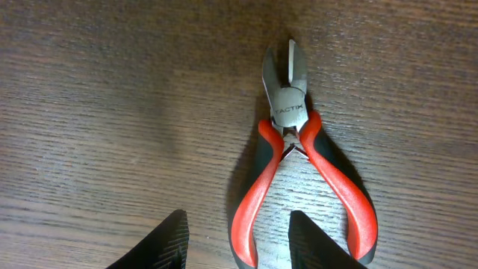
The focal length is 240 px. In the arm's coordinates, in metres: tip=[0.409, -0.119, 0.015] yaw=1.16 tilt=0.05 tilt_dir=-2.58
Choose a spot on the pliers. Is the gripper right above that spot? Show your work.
Pliers: pixel (291, 119)
Going straight down, the gripper lands at: (237, 201)
Error right in the picture ≈ 0.020 m
Error up in the picture ≈ 0.037 m
Picture right, in the arm's axes = (cos(yaw), sin(yaw)) = (cos(1.16), sin(1.16)) = (0.399, 0.917)
Picture up, in the arm's axes = (-sin(yaw), cos(yaw)) = (-0.917, 0.399)
Move = error right * picture right + error up * picture up = 0.020 * (0.399, 0.917) + 0.037 * (-0.917, 0.399) = (-0.026, 0.033) m
Goal = tip + move = (0.409, -0.119) + (-0.026, 0.033) = (0.383, -0.086) m
Distance to move = sqrt((-0.026)^2 + 0.033^2) = 0.042 m
Lined up (within 0.02 m)? 0.042 >= 0.02, so no
